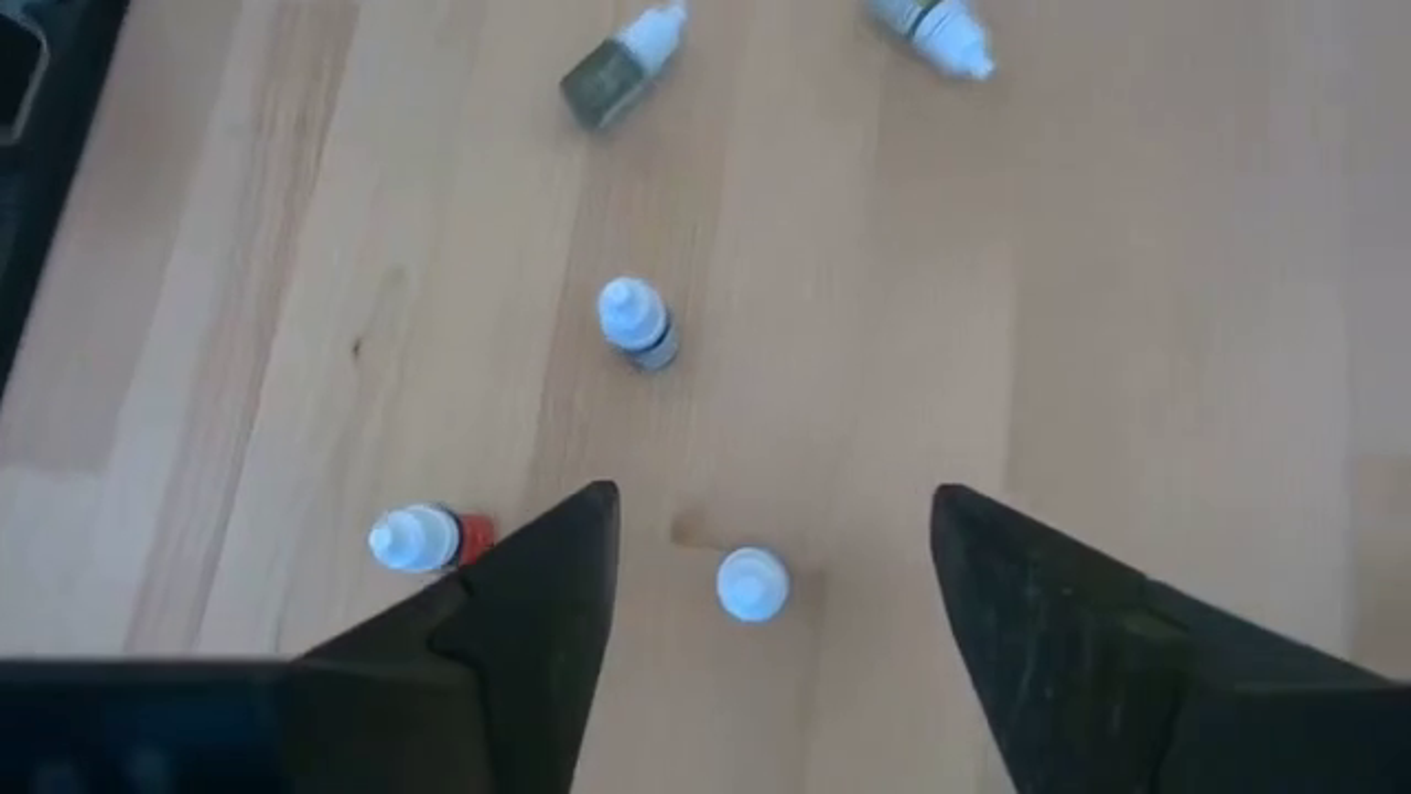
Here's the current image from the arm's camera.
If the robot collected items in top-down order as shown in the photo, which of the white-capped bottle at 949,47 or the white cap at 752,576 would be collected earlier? The white-capped bottle
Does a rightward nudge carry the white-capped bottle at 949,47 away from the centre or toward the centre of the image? Away from the centre
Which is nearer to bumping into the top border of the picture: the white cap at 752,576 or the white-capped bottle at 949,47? The white-capped bottle
